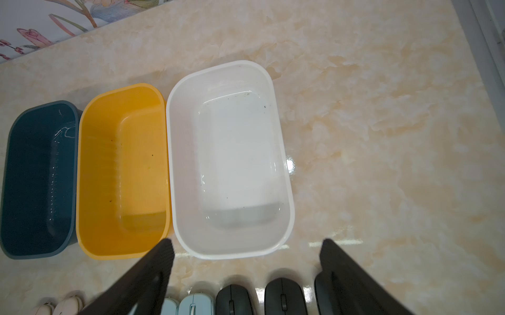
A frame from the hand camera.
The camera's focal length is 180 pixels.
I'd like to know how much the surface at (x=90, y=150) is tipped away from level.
about 87 deg
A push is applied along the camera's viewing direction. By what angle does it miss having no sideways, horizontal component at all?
about 12 deg
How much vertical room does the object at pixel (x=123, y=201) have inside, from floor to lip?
about 6.3 cm
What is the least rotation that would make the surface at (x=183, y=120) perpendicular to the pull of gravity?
about 82 deg
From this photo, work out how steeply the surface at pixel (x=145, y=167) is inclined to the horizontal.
about 0 deg
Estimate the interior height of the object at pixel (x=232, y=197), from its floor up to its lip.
about 6.4 cm
